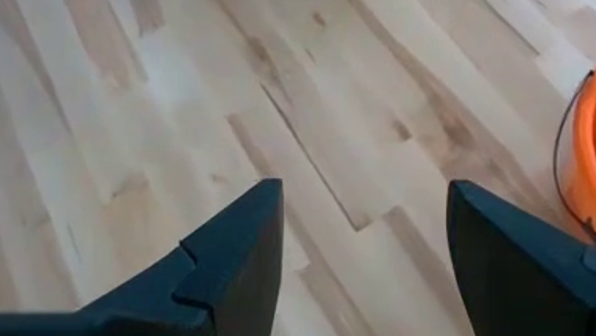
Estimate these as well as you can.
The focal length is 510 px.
estimated depth of the spot at pixel 476,229 (cm): 9.1
estimated depth of the spot at pixel 411,327 (cm): 39.8
estimated depth of the spot at pixel 144,162 (cm): 47.7
estimated depth of the spot at pixel 388,125 (cm): 45.3
estimated depth of the spot at pixel 404,150 (cm): 44.4
